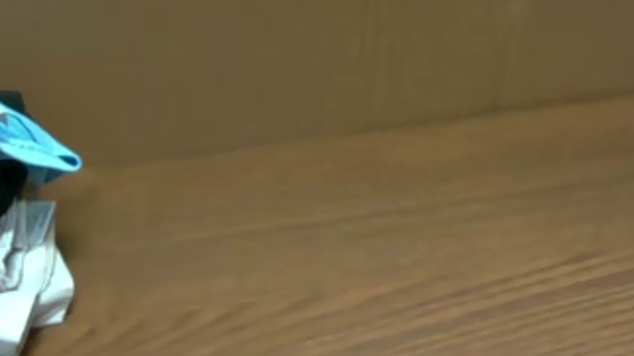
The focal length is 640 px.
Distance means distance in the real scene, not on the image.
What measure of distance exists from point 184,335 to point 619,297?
0.861 ft

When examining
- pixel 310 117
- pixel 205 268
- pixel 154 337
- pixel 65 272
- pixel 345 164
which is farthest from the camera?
pixel 310 117

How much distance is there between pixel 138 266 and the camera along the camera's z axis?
442 mm

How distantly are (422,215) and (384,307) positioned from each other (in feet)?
0.399

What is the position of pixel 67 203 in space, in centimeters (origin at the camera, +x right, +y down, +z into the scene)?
(-21.7, 2.2, 53.3)

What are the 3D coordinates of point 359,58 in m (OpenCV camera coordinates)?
(0.037, -0.111, 0.617)

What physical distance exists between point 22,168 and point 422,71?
1.263 feet

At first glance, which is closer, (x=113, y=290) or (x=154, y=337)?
(x=154, y=337)

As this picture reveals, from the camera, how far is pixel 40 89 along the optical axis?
548 millimetres

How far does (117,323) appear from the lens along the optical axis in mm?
384

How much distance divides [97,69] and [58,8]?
0.061 metres

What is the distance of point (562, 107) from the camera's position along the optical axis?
2.274 feet

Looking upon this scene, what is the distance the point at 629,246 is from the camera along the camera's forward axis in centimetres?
45.7

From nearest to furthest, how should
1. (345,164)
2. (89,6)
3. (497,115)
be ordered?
1. (89,6)
2. (345,164)
3. (497,115)

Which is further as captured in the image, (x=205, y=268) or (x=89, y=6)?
(x=89, y=6)

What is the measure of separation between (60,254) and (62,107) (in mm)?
184

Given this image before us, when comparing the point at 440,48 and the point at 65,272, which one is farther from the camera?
the point at 440,48

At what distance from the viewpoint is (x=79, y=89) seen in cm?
55.8

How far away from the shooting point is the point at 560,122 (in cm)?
65.6

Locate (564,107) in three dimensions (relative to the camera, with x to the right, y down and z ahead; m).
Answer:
(0.247, -0.071, 0.693)

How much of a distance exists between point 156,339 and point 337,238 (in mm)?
158

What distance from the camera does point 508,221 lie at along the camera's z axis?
1.607 ft

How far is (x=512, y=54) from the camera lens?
0.660 metres
